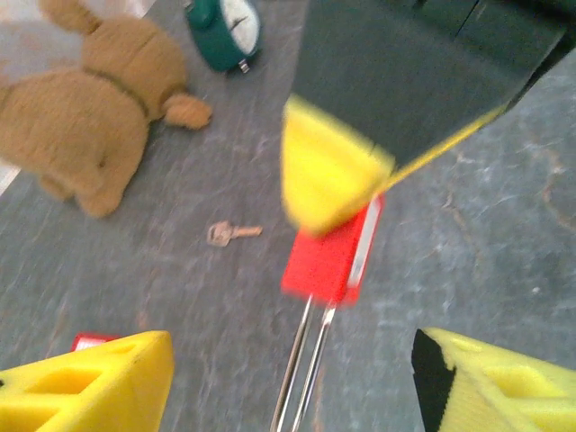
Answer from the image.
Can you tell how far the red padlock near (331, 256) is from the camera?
0.110 meters.
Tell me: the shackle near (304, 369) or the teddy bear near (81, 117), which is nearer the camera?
Going with the shackle.
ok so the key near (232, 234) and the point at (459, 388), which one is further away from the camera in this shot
That's the key near (232, 234).
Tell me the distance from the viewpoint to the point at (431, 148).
I'd say 0.086 meters.
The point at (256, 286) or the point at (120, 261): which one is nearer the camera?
Closer: the point at (256, 286)
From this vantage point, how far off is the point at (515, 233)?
I'd say 0.250 meters.
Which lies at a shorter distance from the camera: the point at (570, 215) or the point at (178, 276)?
Should be the point at (570, 215).
